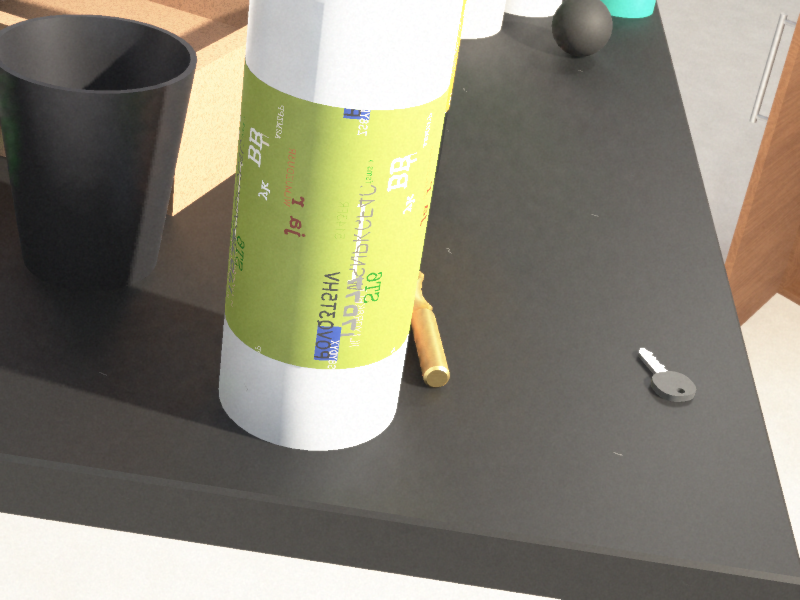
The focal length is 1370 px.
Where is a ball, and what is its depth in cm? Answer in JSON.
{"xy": [582, 26], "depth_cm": 94.9}
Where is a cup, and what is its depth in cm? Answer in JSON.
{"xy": [92, 143], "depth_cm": 58.1}
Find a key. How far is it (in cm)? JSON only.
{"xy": [667, 380], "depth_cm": 62.5}
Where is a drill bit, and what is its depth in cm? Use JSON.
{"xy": [428, 341], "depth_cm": 61.1}
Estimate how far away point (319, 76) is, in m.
0.469
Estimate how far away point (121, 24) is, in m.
0.639
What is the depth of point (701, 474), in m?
0.573
